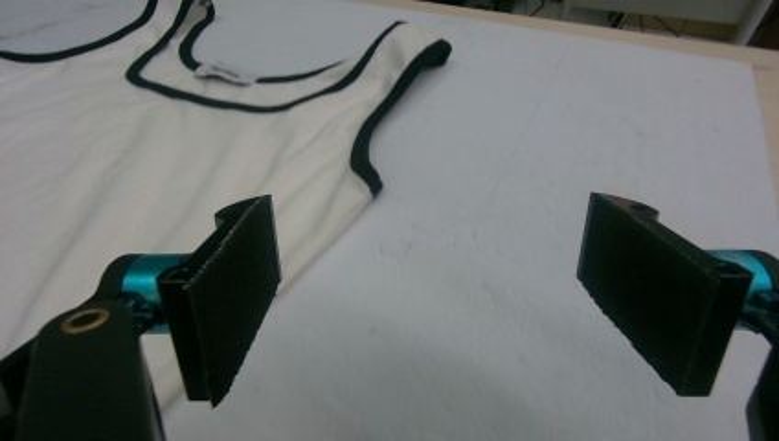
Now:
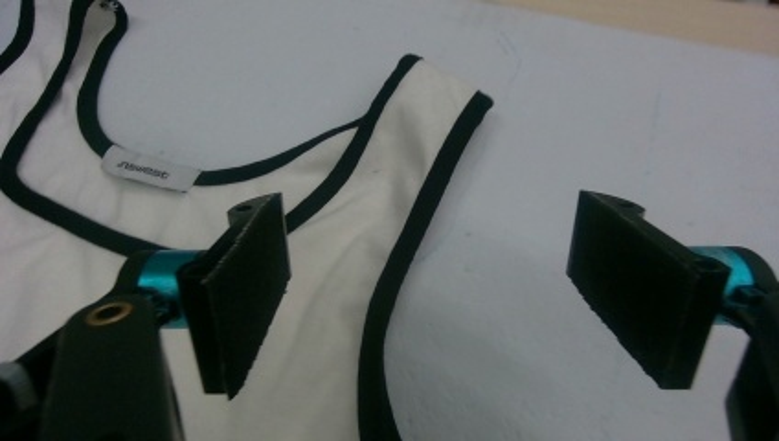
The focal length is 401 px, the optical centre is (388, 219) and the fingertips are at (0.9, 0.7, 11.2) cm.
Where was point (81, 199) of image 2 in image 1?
[181, 87]
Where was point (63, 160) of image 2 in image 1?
[169, 72]
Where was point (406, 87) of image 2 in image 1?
[396, 32]
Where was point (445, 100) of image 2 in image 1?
[421, 41]
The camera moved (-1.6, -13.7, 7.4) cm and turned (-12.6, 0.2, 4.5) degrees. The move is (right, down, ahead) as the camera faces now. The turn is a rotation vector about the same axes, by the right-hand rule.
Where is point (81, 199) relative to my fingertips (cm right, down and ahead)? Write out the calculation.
Match in image 1: (181, 87)
Lens distortion: small
Corrected for the turn = (181, 87) rotated by (12.6, -0.2, -4.5) degrees = (144, -1)
Parallax in y = -1 - 199 = -200 px
Pixels from centre = -1 - 219 = -220 px
Depth = (focal length · move down - pixels from centre · move ahead) / parallax = (401 · (-13.7) - (-220) · 7.4) / (-200) = (-5493.7 - (-1628)) / (-200) = -3865.7 / (-200) = 19.3 cm
Right of the camera ≈ -15.0 cm
Down from the camera ≈ -1.0 cm
From the fingertips = (right, down, depth) - fingertips = (-15.0, -1.0, 19.3) - (0.9, 0.7, 11.2) = (-15.9, -1.7, 8.1) cm
Between the fingers? no
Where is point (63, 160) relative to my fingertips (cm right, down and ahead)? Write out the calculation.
Match in image 1: (169, 72)
Lens distortion: small
Corrected for the turn = (169, 72) rotated by (12.6, -0.2, -4.5) degrees = (127, -18)
Parallax in y = -18 - 160 = -178 px
Pixels from centre = -18 - 219 = -237 px
Depth = (focal length · move down - pixels from centre · move ahead) / parallax = (401 · (-13.7) - (-237) · 7.4) / (-178) = (-5493.7 - (-1753.8)) / (-178) = -3739.9 / (-178) = 21.0 cm
Right of the camera ≈ -17.3 cm
Down from the camera ≈ -3.1 cm
From the fingertips = (right, down, depth) - fingertips = (-17.3, -3.1, 21.0) - (0.9, 0.7, 11.2) = (-18.2, -3.8, 9.8) cm
Between the fingers? no
